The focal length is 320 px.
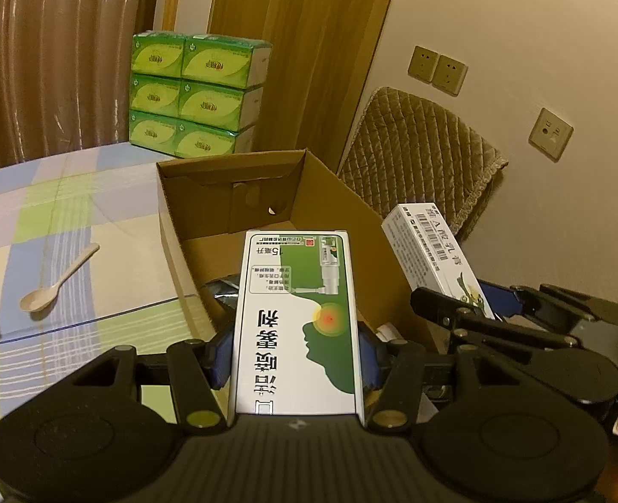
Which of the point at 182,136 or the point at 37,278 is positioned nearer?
the point at 37,278

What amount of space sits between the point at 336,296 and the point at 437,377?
6.5 cm

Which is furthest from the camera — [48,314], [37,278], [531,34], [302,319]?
[531,34]

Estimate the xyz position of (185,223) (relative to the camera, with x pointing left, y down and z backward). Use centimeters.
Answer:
(16.5, -3.8, -40.7)

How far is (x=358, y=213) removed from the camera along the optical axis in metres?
0.371

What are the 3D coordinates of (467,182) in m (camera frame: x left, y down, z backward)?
(-0.346, -0.150, -0.625)

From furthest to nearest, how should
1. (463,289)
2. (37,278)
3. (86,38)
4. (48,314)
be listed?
(86,38) > (37,278) > (48,314) > (463,289)

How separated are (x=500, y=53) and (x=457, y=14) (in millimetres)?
158

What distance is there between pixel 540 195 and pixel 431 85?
38.6 cm

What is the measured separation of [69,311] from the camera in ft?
0.964

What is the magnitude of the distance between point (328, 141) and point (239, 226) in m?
0.608

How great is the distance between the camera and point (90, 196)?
442 mm

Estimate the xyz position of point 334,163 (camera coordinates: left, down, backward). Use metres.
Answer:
(-0.085, -0.291, -1.035)

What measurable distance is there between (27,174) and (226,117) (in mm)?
429

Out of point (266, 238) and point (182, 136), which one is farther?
point (182, 136)

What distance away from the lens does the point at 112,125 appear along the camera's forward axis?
1.202 m

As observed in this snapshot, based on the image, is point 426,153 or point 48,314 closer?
point 48,314

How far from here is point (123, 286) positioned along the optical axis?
345 mm

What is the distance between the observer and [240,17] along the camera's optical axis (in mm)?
543

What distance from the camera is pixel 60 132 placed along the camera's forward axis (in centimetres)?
105.7

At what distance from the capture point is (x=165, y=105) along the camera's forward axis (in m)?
0.520

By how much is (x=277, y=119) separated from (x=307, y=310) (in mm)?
757

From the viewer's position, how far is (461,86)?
0.634 metres
